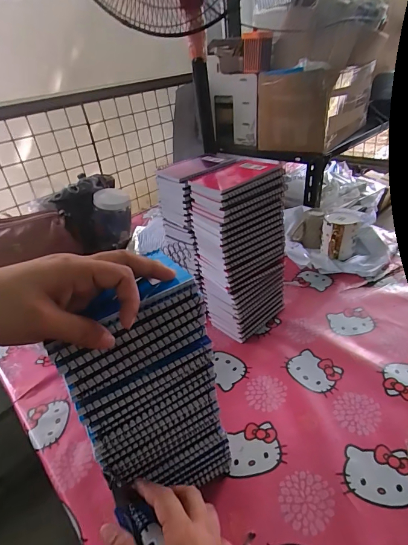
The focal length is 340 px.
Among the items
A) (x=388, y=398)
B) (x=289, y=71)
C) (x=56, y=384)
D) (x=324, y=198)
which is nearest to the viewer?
(x=388, y=398)

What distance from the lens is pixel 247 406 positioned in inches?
20.03

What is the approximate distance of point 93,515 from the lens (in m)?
0.404

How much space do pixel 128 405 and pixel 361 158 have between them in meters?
1.770

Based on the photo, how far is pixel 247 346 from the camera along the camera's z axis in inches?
24.09

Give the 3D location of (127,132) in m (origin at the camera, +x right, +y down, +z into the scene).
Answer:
(-0.251, -0.461, 1.107)

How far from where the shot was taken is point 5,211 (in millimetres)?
917

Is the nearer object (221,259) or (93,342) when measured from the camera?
(93,342)

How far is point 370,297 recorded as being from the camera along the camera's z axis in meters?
0.680

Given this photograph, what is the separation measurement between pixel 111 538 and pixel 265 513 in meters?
0.196

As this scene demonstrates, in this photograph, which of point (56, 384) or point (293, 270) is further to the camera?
point (293, 270)

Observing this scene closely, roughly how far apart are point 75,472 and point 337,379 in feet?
1.322

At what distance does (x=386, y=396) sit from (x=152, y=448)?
1.161 ft

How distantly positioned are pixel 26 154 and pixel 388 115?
1.313m

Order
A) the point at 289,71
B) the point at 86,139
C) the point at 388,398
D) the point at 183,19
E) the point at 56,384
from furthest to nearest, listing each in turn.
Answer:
the point at 86,139 > the point at 289,71 > the point at 183,19 > the point at 56,384 > the point at 388,398

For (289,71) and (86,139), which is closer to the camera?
(289,71)

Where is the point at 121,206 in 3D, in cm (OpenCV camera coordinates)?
(-22.0, -17.5, 89.4)

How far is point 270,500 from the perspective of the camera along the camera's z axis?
401 millimetres

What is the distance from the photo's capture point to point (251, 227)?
1.769 ft

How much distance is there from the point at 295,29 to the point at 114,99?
563 mm

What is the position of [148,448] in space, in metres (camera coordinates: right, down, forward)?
(-0.057, 0.181, 0.346)

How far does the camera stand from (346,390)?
51.4cm

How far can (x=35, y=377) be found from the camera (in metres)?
0.614
